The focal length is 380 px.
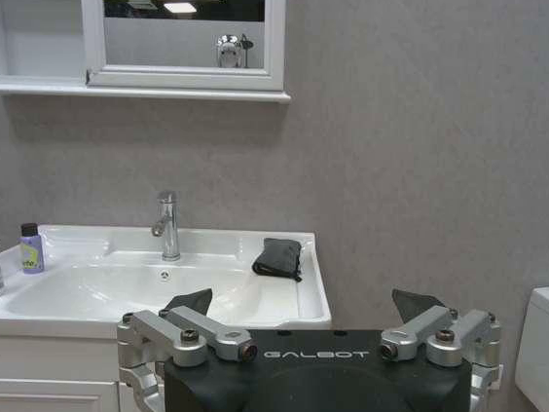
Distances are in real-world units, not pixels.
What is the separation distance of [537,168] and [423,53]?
1.560ft

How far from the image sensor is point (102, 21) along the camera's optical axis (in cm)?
90.2

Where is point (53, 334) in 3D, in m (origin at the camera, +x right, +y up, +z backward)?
(-0.398, -0.231, -0.681)

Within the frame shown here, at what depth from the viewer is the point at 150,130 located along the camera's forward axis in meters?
1.062

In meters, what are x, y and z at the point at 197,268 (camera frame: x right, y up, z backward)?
(-0.208, -0.167, -1.018)

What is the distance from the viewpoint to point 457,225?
110.7 cm

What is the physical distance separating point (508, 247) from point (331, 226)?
54.4 centimetres

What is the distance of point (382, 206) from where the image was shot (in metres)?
1.099

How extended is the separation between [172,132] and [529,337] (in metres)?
1.225

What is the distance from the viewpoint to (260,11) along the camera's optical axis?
3.030ft

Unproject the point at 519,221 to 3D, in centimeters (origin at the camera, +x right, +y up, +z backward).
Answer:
(72.8, -4.6, -110.2)

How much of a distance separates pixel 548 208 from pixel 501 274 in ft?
0.772

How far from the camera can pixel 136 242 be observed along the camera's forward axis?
109.8 centimetres

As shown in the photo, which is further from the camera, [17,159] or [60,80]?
[17,159]

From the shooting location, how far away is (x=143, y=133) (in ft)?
3.492

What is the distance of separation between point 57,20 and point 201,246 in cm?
71.0

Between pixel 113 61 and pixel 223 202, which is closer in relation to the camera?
pixel 113 61

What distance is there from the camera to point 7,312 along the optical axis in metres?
0.764

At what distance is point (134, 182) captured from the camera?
3.589 feet

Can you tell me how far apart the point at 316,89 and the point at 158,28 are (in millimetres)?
432
